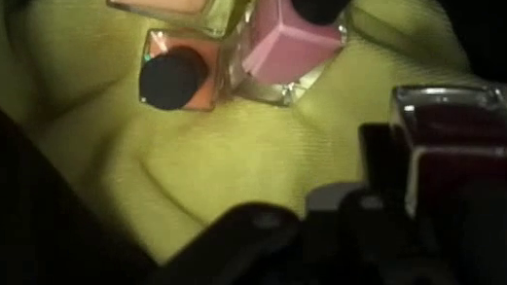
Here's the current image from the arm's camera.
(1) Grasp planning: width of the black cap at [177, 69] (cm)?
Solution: Around 2.3 cm across.
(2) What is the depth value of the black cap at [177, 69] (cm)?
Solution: Approximately 22.6 cm.
